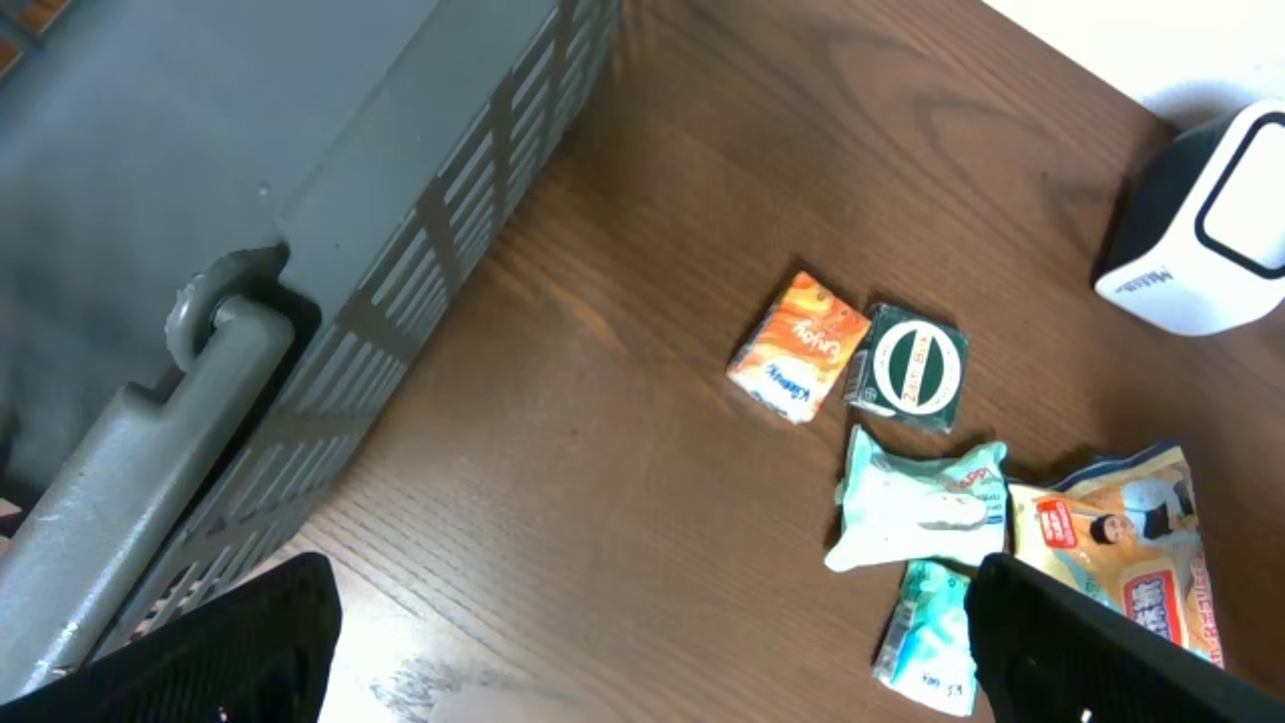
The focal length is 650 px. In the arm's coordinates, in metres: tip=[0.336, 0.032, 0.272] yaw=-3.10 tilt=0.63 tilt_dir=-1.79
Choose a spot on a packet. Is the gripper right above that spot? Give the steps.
Packet: at (926, 509)
Going straight down, the gripper lands at: (550, 496)
Offset right in the picture: about 0.208 m
Offset up in the picture: about -0.006 m
Picture right, in the arm's axes = (cos(yaw), sin(yaw)) = (cos(-3.10), sin(-3.10)) = (-0.999, -0.042)
Picture up, in the arm's axes = (-sin(yaw), cos(yaw)) = (0.042, -0.999)
Move = offset right * picture right + offset up * picture up = 0.208 * (-0.999, -0.042) + (-0.006) * (0.042, -0.999) = (-0.208, -0.003) m
Target = tip + move = (0.336, 0.032) + (-0.208, -0.003) = (0.128, 0.029) m
Length of the move = sqrt((-0.208)^2 + (-0.003)^2) = 0.208 m
Lined up (within 0.02 m)? 0.208 >= 0.02, so no
